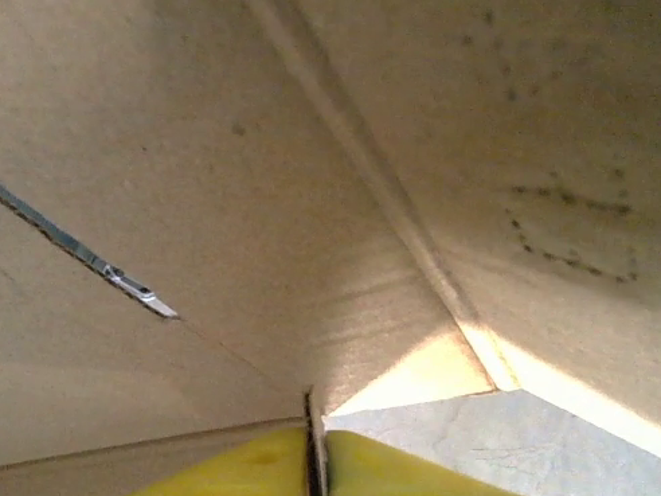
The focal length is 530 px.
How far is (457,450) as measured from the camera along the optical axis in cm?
25.9

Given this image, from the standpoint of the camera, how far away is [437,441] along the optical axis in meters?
0.266

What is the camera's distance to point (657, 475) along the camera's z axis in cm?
20.7

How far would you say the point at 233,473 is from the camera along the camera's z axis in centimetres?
7.3

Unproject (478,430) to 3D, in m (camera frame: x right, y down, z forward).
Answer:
(0.070, 0.087, 0.251)

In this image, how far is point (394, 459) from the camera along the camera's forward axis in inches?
3.07

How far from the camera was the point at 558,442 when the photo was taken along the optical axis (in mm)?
229

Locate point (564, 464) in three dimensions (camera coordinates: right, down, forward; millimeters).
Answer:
(101, 93, 228)

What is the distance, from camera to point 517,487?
9.51 inches

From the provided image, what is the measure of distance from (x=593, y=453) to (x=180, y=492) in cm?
20.7

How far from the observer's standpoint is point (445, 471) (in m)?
0.074

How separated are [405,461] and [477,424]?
192mm

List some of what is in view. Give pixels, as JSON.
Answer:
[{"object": "cardboard panels", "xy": [155, 135]}]
